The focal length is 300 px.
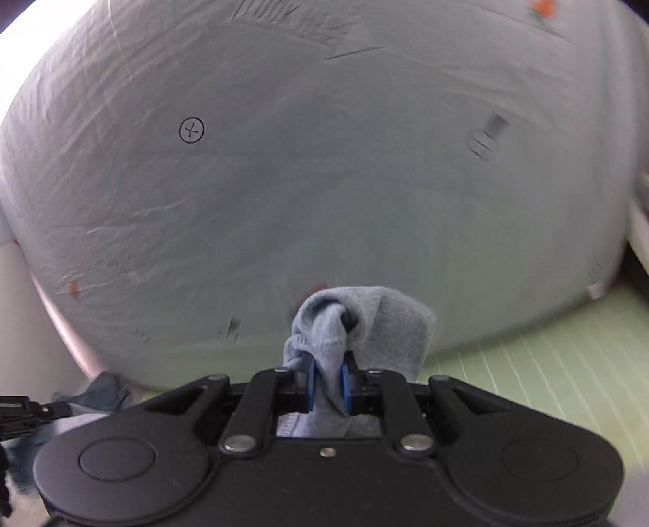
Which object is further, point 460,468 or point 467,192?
point 467,192

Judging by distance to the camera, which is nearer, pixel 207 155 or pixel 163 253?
pixel 207 155

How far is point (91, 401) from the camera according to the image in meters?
0.586

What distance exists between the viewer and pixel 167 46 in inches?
8.99

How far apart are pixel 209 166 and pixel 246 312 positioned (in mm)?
218

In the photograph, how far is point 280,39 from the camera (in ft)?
0.775

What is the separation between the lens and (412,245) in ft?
1.198

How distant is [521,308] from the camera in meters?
0.456

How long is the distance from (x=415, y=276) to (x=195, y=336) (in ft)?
1.230

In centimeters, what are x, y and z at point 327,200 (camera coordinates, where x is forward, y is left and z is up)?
(33.4, 0.6, 9.2)

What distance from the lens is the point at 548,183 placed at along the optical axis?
1.086ft

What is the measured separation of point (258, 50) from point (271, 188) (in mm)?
160

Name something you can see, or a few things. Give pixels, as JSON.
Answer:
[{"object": "light blue-grey garment", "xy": [365, 320]}]

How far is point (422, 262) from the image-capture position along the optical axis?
381 mm

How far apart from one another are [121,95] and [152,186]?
0.134 meters

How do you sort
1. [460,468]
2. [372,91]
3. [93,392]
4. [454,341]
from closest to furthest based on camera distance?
[460,468], [372,91], [454,341], [93,392]

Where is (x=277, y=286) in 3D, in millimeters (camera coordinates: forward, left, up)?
(403, 74, -5)

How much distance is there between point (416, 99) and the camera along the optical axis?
0.897 feet
